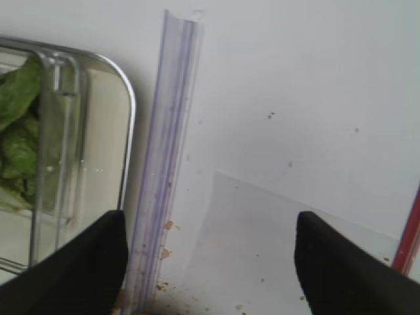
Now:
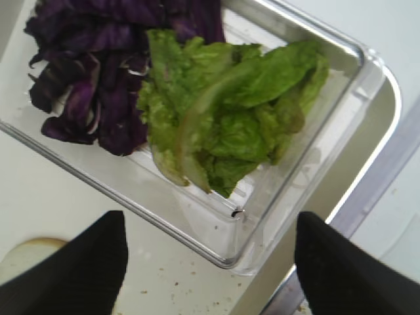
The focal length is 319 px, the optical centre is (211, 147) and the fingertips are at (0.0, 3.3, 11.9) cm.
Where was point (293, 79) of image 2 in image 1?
[33, 93]
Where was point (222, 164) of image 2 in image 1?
[31, 182]
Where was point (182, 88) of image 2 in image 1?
out of view
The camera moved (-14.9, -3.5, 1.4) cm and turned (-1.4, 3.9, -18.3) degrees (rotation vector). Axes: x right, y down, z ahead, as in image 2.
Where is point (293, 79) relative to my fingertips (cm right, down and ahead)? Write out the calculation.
In image 1: (33, 93)
Lens distortion: small
With the camera's turn undone = (33, 93) rotated by (1.4, -3.9, 18.3) degrees = (31, 23)
Shift in x = 31 - 293 = -262 px
Pixels from centre = 31 - 211 = -180 px
Depth = (focal length × move right - pixels from centre × move ahead) / shift = (319 × (-14.9) - (-180) × 1.4) / (-262) = (-4753.1 - (-252)) / (-262) = -4501.1 / (-262) = 17.2 cm
Right of the camera = (x - centre x) × depth / focal length = (293 - 211) × 17.2 / 319 = 4.4 cm
Down from the camera = (y - centre y) × depth / focal length = (79 - 147) × 17.2 / 319 = -3.7 cm
From the fingertips = (right, down, depth) - fingertips = (4.4, -3.7, 17.2) - (0.0, 3.3, 11.9) = (4.4, -7.0, 5.3) cm
Between the fingers? no
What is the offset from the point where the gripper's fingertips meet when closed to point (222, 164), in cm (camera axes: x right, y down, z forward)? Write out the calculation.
In image 1: (31, 182)
Lens distortion: small
With the camera's turn undone = (31, 182) rotated by (1.4, -3.9, 18.3) degrees = (1, 111)
Shift in x = 1 - 222 = -221 px
Pixels from centre = 1 - 211 = -210 px
Depth = (focal length × move right - pixels from centre × move ahead) / shift = (319 × (-14.9) - (-210) × 1.4) / (-221) = (-4753.1 - (-294)) / (-221) = -4459.1 / (-221) = 20.2 cm
Right of the camera = (x - centre x) × depth / focal length = (222 - 211) × 20.2 / 319 = 0.7 cm
Down from the camera = (y - centre y) × depth / focal length = (164 - 147) × 20.2 / 319 = 1.1 cm
From the fingertips = (right, down, depth) - fingertips = (0.7, 1.1, 20.2) - (0.0, 3.3, 11.9) = (0.7, -2.2, 8.3) cm
Between the fingers? no
